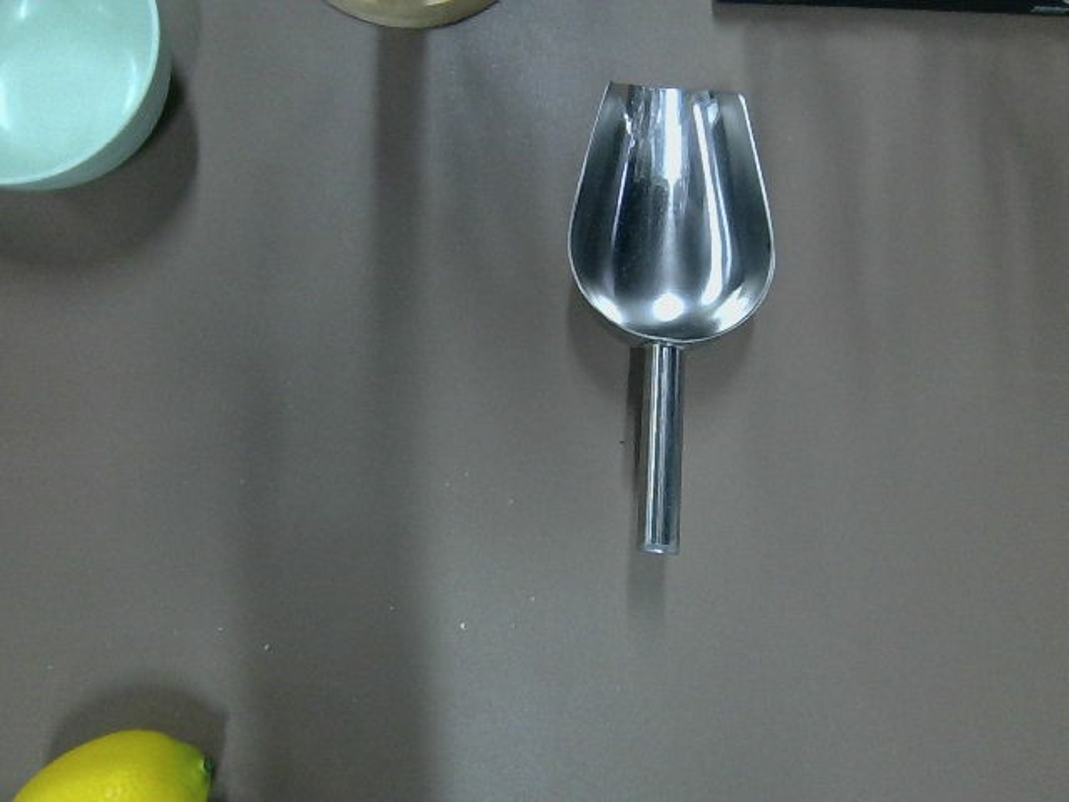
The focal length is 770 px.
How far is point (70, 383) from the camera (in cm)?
38.6
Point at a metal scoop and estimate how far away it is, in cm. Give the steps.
Position in the image: (670, 243)
Endpoints: (671, 89), (671, 552)
Size in pixels = 552 - 89 = 463 px
Real size ≈ 22.9 cm
Distance = focal length * real size / size in pixels = 770 * 22.9 / 463 = 38.1 cm
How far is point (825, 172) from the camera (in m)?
0.403
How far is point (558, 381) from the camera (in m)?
0.393
